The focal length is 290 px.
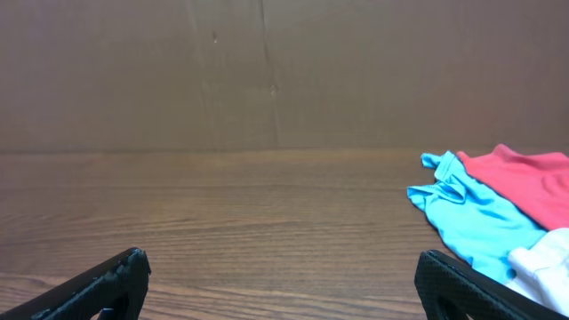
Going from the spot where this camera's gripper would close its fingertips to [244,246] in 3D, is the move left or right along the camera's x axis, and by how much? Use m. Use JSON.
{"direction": "left", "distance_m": 0.047}

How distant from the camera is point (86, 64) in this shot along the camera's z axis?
2.042ft

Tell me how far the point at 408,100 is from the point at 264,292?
450mm

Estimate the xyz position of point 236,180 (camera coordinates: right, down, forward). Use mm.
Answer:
(-83, 39, 534)

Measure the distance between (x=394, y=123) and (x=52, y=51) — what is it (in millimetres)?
744

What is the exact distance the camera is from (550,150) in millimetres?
543

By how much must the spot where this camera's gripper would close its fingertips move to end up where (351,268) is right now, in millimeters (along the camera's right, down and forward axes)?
(79, 89, 229)

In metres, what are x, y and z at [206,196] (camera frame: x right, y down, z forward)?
(-0.128, 0.063, 0.490)

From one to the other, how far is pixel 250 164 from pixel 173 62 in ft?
0.867

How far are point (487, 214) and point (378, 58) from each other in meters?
0.321

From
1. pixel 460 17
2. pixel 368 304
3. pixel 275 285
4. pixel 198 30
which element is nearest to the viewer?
pixel 368 304

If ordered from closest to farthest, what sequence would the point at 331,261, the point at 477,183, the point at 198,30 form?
the point at 331,261
the point at 477,183
the point at 198,30

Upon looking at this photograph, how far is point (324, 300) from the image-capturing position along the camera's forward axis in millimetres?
291

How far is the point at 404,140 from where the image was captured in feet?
1.971

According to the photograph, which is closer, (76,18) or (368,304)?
(368,304)

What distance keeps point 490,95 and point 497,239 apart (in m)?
0.330

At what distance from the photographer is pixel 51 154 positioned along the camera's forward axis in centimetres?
74.0

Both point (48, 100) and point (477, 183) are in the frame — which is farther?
point (48, 100)

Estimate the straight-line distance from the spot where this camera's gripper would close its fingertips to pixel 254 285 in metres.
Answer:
0.245

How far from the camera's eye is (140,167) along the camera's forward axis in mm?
620

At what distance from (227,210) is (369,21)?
0.410 metres

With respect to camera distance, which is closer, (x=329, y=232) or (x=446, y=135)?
(x=329, y=232)

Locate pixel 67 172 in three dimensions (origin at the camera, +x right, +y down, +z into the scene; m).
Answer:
(-0.472, 0.031, 0.627)

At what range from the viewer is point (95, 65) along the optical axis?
2.035 feet

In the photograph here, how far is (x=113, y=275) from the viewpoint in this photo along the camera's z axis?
7.6cm

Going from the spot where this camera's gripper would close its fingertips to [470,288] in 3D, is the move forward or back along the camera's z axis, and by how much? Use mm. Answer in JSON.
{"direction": "back", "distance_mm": 26}

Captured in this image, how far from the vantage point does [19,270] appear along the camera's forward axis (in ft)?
1.195
